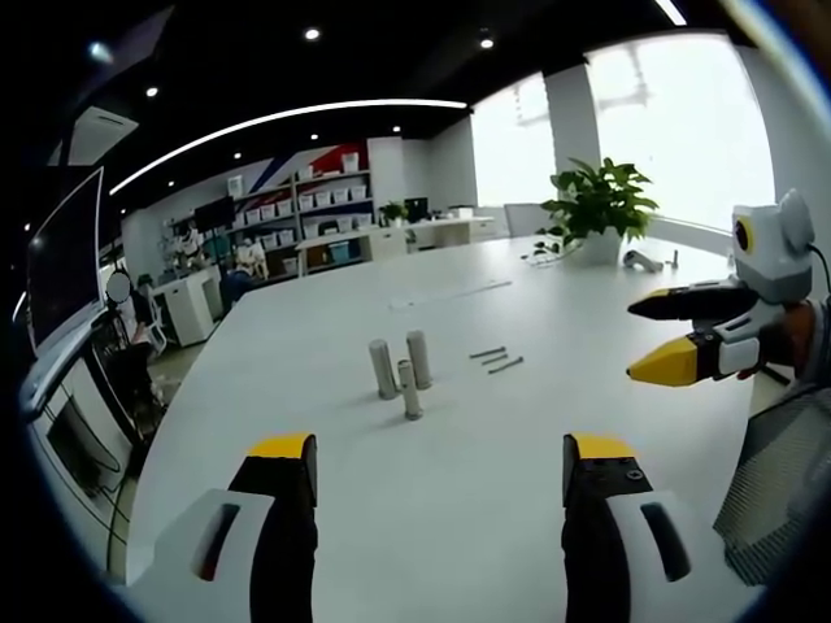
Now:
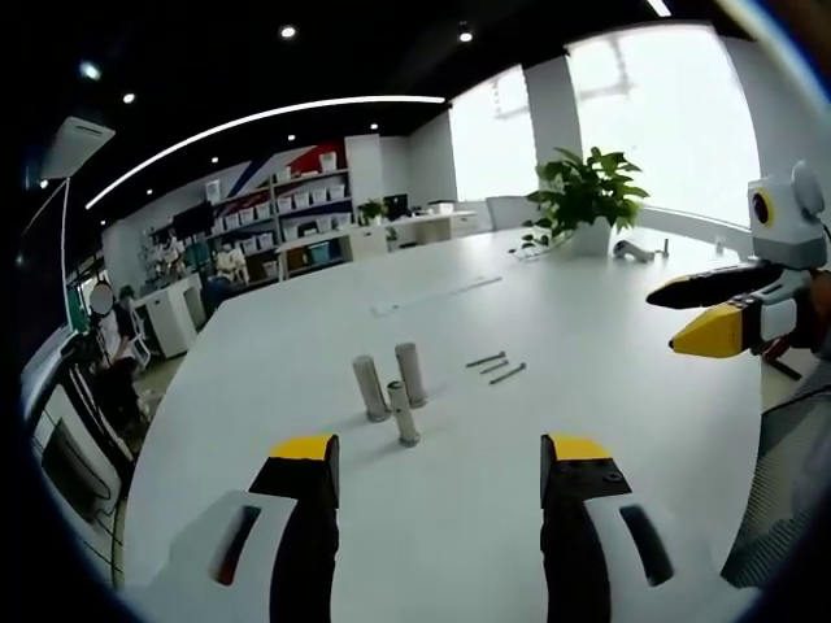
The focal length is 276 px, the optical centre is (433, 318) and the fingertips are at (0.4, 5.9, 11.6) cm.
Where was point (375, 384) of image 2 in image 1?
[388, 367]
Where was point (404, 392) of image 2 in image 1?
[411, 373]
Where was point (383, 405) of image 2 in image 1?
[393, 386]
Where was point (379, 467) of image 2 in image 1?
[385, 438]
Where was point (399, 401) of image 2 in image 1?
[407, 379]
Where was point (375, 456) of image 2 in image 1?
[382, 427]
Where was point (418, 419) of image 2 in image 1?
[423, 398]
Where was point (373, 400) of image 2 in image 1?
[385, 380]
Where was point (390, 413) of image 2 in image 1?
[399, 392]
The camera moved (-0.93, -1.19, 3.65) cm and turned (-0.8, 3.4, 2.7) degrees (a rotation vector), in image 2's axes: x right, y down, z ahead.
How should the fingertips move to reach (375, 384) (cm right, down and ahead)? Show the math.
Same point in image 1: (388, 367)
Lens distortion: too large to triangulate
Estimated depth ~ 24.1 cm
Right of the camera ~ -5.2 cm
Down from the camera ~ 6.1 cm
From the fingertips = (right, down, depth) - fingertips = (-5.2, 6.1, 24.1) - (0.4, 5.9, 11.6) = (-5.6, 0.2, 12.5) cm
Between the fingers? no
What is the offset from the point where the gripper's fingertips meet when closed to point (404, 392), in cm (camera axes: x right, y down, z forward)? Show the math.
Same point in image 1: (411, 373)
Lens distortion: too large to triangulate
Estimated depth ~ 20.3 cm
Right of the camera ~ -2.2 cm
Down from the camera ~ 5.7 cm
From the fingertips = (right, down, depth) - fingertips = (-2.2, 5.7, 20.3) - (0.4, 5.9, 11.6) = (-2.6, -0.2, 8.7) cm
Between the fingers? no
